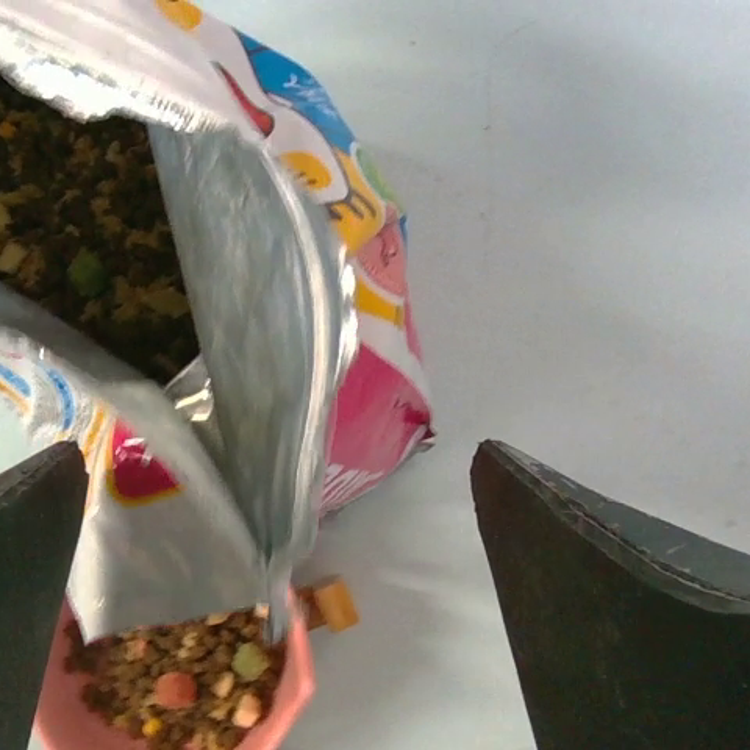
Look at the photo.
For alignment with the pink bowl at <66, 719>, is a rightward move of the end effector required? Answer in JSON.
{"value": false}
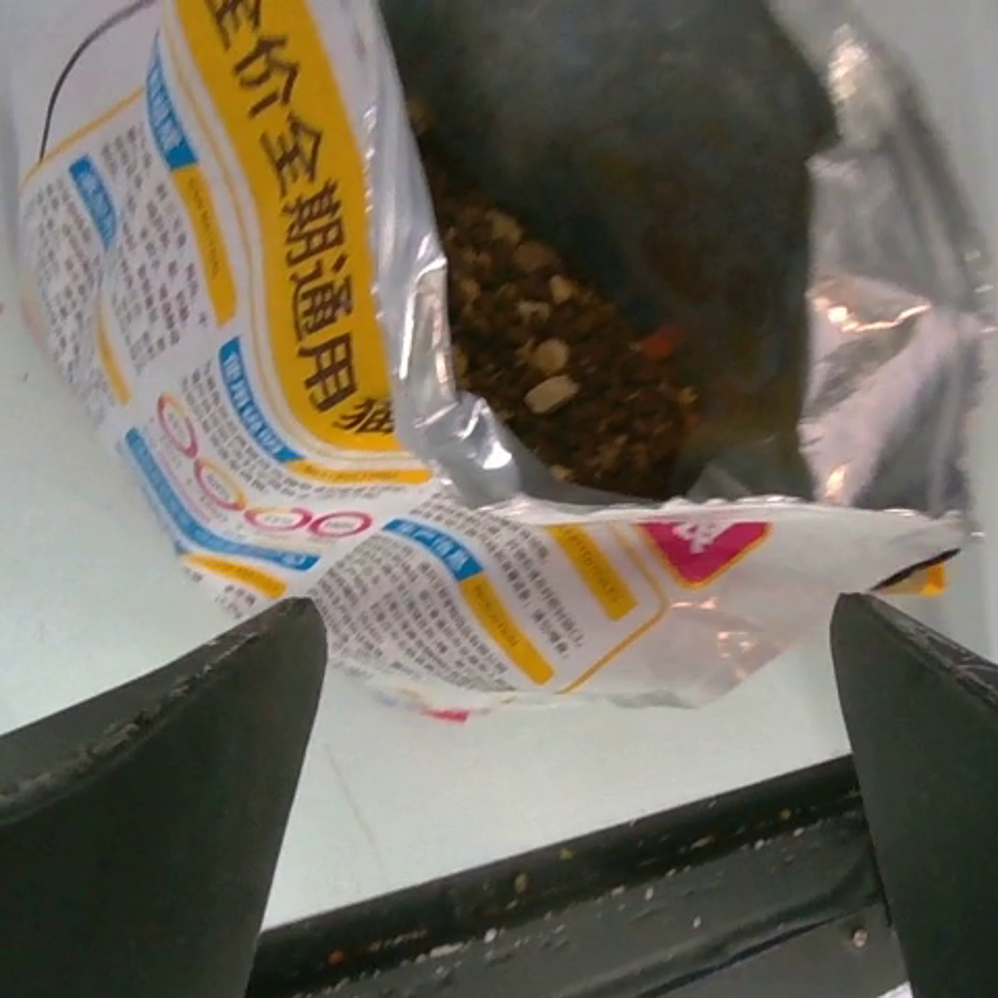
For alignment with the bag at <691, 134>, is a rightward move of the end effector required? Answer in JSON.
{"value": true}
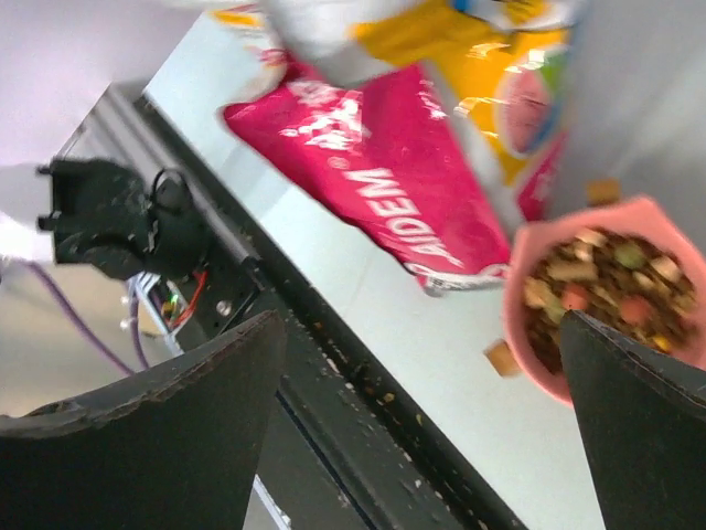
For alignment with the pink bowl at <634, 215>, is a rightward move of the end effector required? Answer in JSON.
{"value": true}
